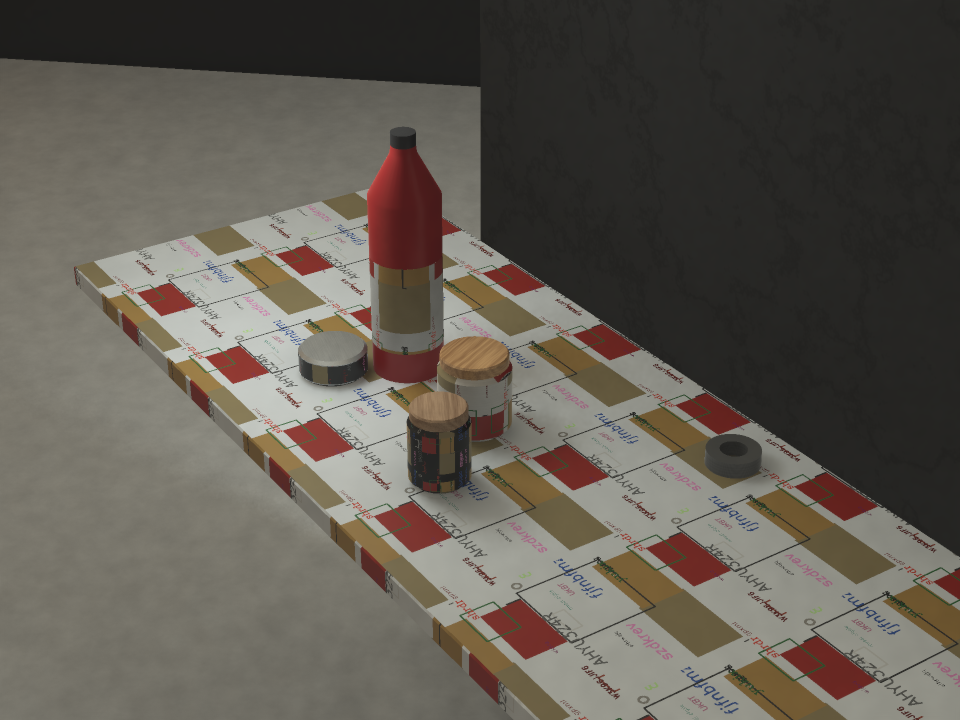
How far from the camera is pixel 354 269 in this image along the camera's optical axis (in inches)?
94.38

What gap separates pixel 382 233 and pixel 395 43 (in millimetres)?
3560

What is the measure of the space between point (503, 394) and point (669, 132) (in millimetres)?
519

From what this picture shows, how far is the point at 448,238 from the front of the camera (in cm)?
248.1

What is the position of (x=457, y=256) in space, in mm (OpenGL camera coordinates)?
(-31, 144, -2432)

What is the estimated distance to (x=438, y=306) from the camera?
2.104m

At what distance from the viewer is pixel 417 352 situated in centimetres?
211.1

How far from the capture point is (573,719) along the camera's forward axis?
1604 millimetres

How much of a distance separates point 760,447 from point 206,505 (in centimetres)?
177.3

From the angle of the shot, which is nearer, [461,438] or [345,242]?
[461,438]

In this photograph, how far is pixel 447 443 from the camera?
6.185 feet

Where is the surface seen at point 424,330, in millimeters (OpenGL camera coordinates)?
(-67, 35, -2101)

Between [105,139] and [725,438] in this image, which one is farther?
[105,139]

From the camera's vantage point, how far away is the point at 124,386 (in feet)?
12.831

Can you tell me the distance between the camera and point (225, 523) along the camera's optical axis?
3.450 meters

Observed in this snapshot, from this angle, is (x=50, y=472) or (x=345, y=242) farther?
(x=50, y=472)

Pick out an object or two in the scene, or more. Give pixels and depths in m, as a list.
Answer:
- can [333, 358]: 2.113 m

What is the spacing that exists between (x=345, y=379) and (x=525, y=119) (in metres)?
0.657
